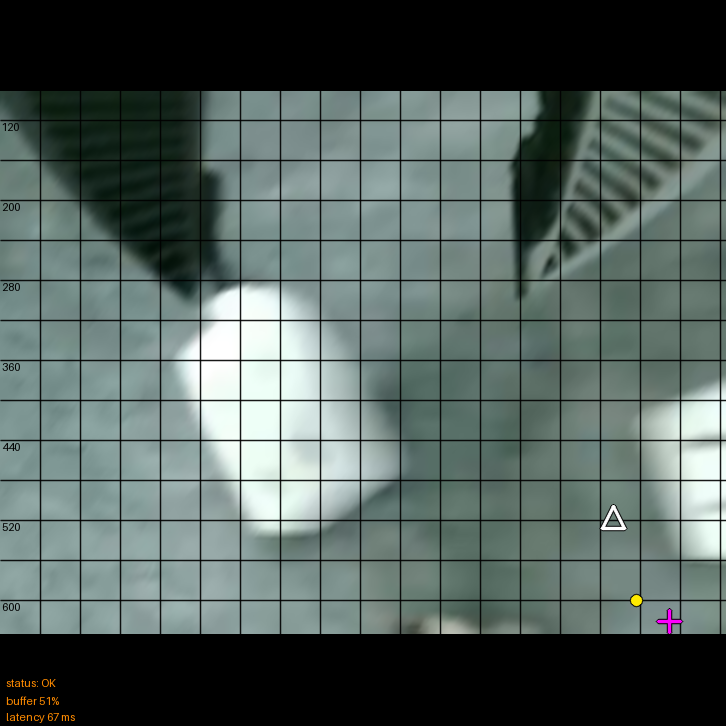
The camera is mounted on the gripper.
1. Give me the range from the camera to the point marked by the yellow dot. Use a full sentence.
The estimated depth of the point marked by the yellow dot from the camera is 14.6 centimeters.
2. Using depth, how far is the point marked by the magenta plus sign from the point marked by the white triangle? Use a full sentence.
The direct distance between the point marked by the magenta plus sign and the point marked by the white triangle works out to 2.0 centimeters.
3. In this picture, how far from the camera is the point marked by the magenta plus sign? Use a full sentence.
In camera coordinates, the point marked by the magenta plus sign has a depth of 14.3 centimeters.
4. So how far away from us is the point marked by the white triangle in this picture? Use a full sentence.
The depth of the point marked by the white triangle is 15.2 centimeters.
